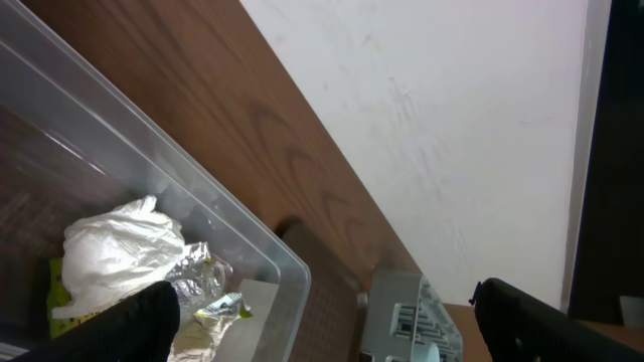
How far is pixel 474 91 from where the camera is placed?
0.43 metres

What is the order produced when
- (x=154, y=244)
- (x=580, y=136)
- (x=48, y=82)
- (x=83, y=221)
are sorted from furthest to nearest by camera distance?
(x=580, y=136) > (x=154, y=244) > (x=83, y=221) > (x=48, y=82)

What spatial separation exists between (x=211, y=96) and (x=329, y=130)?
244mm

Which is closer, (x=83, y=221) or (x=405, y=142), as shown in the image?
(x=83, y=221)

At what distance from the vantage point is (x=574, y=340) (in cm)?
6.0

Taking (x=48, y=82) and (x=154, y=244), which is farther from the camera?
(x=154, y=244)

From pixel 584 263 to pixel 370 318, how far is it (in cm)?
57.3

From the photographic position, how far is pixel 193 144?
336mm

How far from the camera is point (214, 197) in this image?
0.25 metres

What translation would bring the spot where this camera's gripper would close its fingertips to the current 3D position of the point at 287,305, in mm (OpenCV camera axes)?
(-35, 86, 220)

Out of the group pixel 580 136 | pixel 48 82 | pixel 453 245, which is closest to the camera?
pixel 48 82

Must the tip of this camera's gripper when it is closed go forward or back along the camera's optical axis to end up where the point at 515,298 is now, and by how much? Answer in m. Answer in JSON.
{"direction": "back", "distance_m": 0.018}

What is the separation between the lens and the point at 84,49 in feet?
0.84

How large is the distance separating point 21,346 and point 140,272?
7.8 centimetres

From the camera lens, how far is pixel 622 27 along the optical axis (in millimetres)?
349

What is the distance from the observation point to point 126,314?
75 millimetres

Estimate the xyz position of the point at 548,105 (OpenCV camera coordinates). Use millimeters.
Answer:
(289, -99, 417)

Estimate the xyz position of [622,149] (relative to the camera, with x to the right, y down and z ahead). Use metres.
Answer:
(0.448, -0.049, 0.486)

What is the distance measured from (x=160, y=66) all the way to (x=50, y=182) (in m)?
0.14

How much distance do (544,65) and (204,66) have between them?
0.39 metres

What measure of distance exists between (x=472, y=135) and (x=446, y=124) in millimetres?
45

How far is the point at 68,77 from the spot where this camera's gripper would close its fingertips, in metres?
0.18

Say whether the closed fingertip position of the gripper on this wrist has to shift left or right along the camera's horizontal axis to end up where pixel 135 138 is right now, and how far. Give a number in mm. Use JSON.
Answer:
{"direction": "left", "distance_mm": 120}

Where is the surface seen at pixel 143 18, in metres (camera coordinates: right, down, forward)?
(-0.167, -0.151, 0.299)

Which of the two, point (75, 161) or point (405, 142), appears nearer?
point (75, 161)

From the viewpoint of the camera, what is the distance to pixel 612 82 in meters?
0.40

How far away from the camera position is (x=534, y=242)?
27.54 inches
